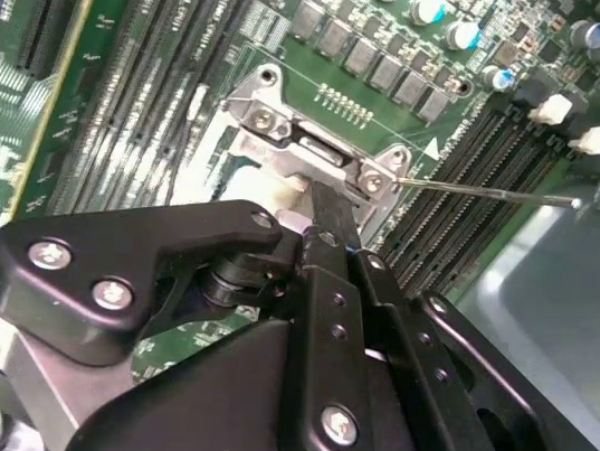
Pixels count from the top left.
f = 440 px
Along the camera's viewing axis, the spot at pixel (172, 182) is 16.5 cm out.
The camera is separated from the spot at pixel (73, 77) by 12.5 cm.
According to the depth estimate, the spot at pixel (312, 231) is 12.3 cm from the camera.
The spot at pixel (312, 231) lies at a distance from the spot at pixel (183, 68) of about 7.4 cm.
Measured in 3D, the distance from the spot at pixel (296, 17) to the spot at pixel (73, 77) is 7.1 cm.
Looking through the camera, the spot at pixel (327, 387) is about 6.7 cm away.
